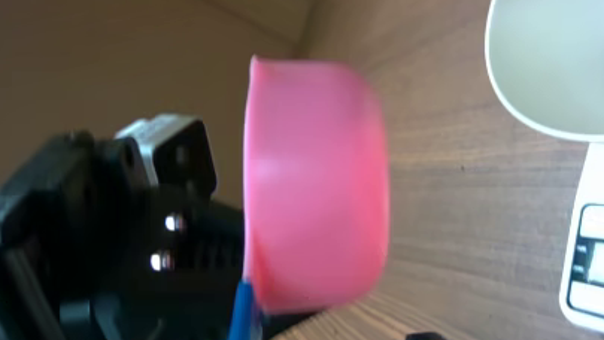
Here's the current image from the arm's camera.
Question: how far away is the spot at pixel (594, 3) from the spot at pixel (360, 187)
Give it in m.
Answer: The distance is about 0.212 m.

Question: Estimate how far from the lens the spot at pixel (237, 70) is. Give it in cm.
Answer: 88.8 cm, roughly.

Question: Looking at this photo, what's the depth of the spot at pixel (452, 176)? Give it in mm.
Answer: About 393 mm from the camera.

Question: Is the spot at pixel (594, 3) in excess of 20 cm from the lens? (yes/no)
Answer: yes

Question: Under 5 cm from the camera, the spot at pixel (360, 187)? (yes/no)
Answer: no

